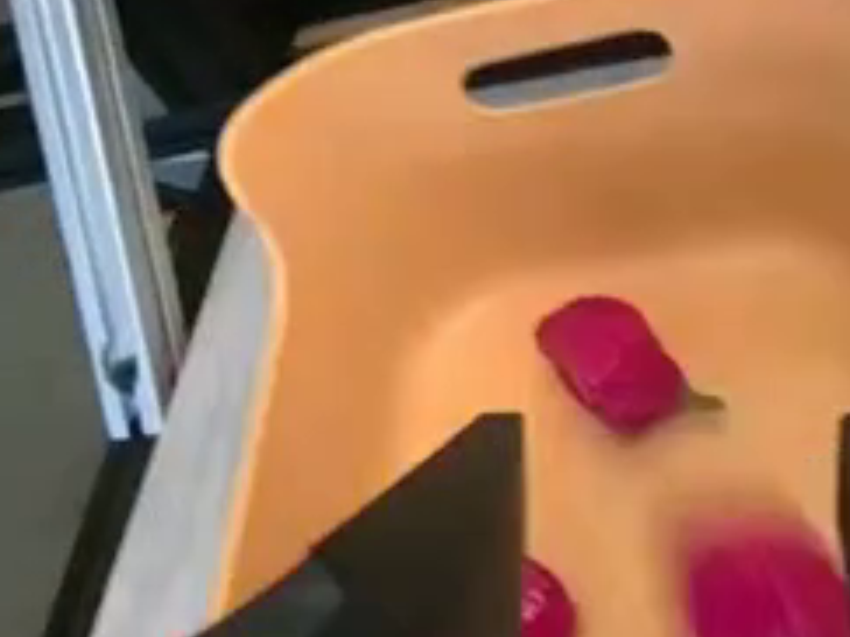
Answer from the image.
- Determine the length of the red pepper at (620, 372). In millimetres, please. Leave out the unit.
= 34
- Depth reading at the orange tray at (722, 194)? In millimetres, please. Leave out the unit.
= 260
- Compute the depth of the red pepper at (620, 372) in camera coordinates. In millimetres, please. Leave out the unit.
= 247
- Does the red pepper at (620, 372) fit in 10 mm of space side to side?
= No.
- The orange tray at (722, 194) from the red pepper at (620, 372), distance? In millimetres, please. Leave out the unit.
= 48
